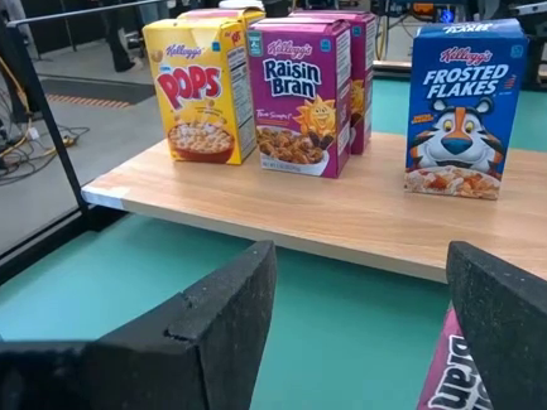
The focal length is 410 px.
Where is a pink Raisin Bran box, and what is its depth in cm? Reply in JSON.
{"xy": [298, 46], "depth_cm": 30.2}
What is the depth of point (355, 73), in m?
0.350
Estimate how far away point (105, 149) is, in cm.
240.1
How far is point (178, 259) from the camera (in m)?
0.335
